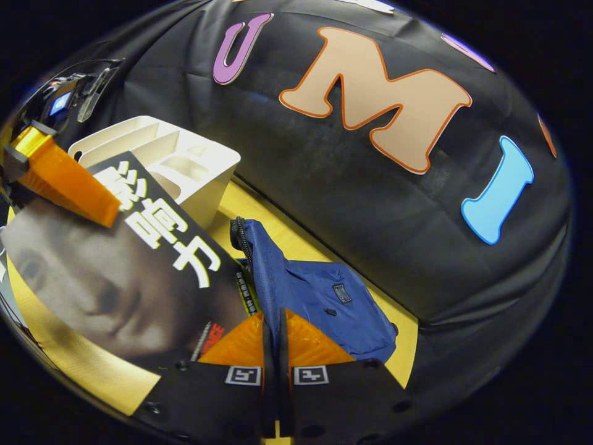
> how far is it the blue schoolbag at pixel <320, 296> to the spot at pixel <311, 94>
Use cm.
About 47.9 centimeters.
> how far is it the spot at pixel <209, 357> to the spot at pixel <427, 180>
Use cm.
About 48.1 centimeters.
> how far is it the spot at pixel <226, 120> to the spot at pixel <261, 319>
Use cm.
About 58.4 centimeters.
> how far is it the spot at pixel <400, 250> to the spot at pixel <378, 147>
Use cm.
About 29.7 centimeters.
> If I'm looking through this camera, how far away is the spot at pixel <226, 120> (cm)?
Around 48.6 centimeters.
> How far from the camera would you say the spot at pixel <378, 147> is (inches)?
Maybe 14.6 inches.
